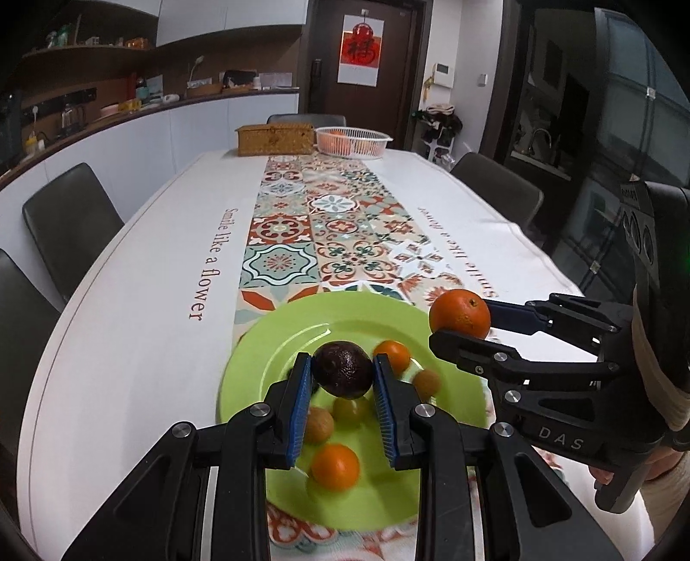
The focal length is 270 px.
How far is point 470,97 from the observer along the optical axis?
1.417m

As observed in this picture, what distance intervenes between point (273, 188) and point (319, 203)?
0.131 metres

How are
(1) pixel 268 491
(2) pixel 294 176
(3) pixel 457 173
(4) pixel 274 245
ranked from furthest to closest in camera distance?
(3) pixel 457 173 → (2) pixel 294 176 → (4) pixel 274 245 → (1) pixel 268 491

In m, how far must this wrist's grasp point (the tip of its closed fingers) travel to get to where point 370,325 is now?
0.129

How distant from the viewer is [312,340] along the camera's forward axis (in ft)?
0.789

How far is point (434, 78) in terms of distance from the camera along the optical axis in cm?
152.9

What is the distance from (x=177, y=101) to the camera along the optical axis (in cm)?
120.4

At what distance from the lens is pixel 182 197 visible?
491mm

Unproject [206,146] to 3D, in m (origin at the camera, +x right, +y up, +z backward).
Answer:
(-0.916, 0.992, -1.426)

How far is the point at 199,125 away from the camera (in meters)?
1.311

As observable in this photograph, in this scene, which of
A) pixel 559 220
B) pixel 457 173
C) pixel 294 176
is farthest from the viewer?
pixel 559 220

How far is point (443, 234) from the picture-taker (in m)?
0.442

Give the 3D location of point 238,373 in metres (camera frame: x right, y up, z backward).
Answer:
(-0.083, -0.064, -0.195)

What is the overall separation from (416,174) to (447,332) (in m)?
0.706

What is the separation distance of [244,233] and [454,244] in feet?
1.135

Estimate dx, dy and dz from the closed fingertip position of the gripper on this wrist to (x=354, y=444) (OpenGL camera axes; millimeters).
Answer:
(10, -78, -45)

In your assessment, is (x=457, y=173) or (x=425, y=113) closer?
(x=457, y=173)

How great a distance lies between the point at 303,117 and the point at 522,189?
2.984ft

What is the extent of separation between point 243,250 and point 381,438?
0.973 ft

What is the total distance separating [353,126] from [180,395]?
233.0cm

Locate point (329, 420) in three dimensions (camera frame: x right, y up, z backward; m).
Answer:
(-0.008, -0.088, -0.169)

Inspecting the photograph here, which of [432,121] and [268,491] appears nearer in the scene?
[268,491]

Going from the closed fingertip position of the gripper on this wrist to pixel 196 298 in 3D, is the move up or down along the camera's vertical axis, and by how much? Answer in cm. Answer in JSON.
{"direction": "up", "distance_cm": 2.8}

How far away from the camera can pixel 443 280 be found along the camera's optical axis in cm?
34.1

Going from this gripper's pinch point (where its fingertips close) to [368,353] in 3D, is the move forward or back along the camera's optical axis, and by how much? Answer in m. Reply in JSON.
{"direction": "forward", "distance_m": 0.107}

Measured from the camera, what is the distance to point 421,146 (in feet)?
6.119
